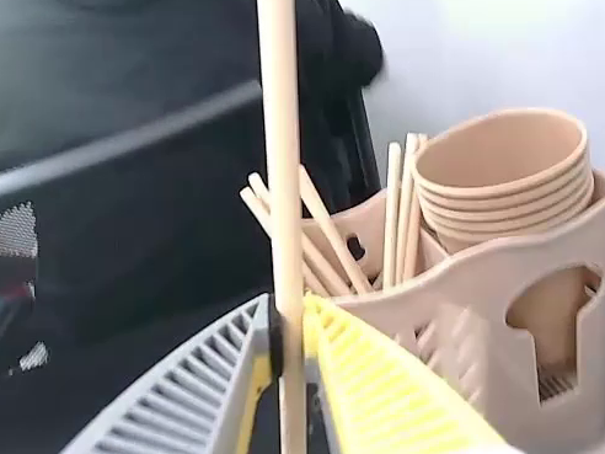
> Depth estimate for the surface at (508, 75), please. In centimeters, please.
119
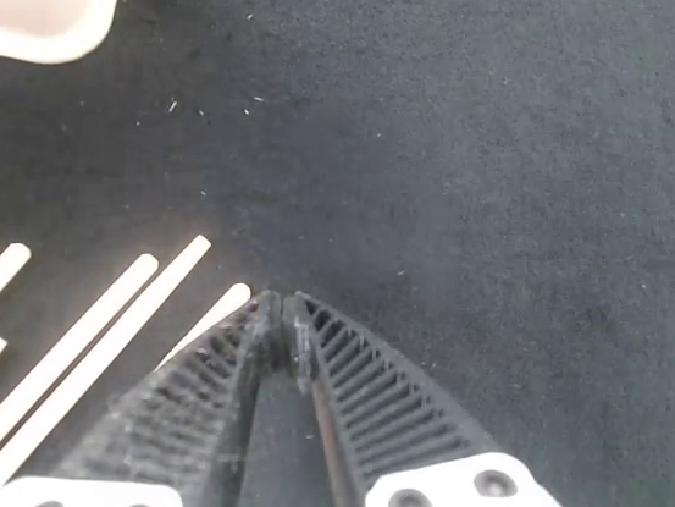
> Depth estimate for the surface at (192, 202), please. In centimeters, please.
16
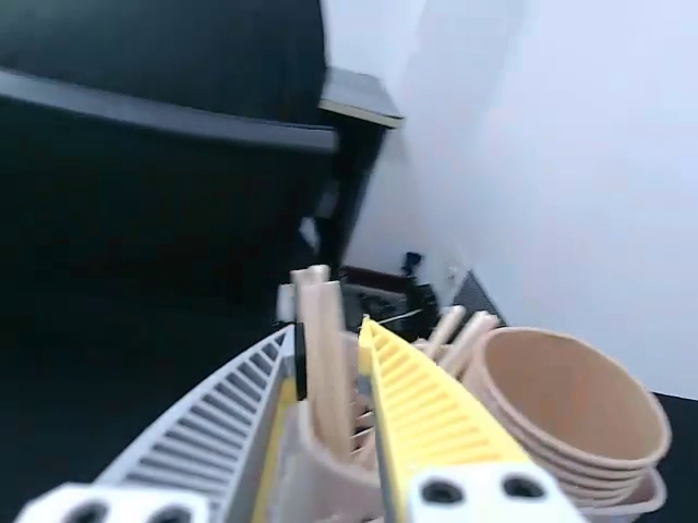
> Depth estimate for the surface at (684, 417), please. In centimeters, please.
48
